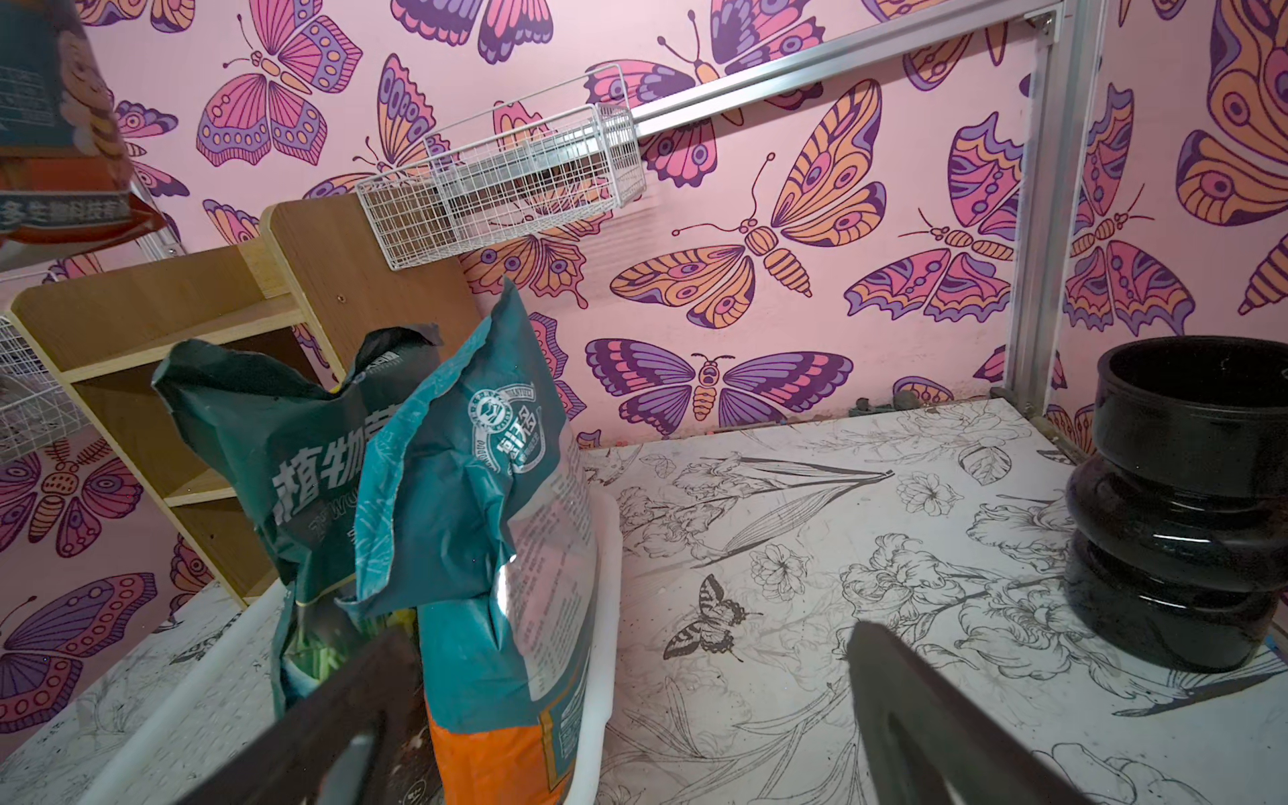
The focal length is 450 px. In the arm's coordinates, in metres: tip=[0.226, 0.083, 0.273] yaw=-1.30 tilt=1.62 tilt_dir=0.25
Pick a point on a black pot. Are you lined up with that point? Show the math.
Black pot: pixel (1164, 409)
Spot straight below the gripper: below the image
Error right in the image ≈ 0.272 m
Error up in the image ≈ 0.155 m
Image right, in the arm's axes = (cos(yaw), sin(yaw)) = (cos(-1.30), sin(-1.30)) = (0.267, -0.964)
Image up, in the arm's axes = (-sin(yaw), cos(yaw)) = (0.964, 0.267)
Move = error right × image right + error up × image up = 0.272 × (0.267, -0.964) + 0.155 × (0.964, 0.267) = (0.222, -0.221) m
Goal = tip + move = (0.226, 0.083) + (0.222, -0.221) = (0.448, -0.138) m
Length of the move = √(0.222² + (-0.221)²) = 0.313 m
Lined up (within 0.02 m)? 0.313 ≥ 0.02, so no
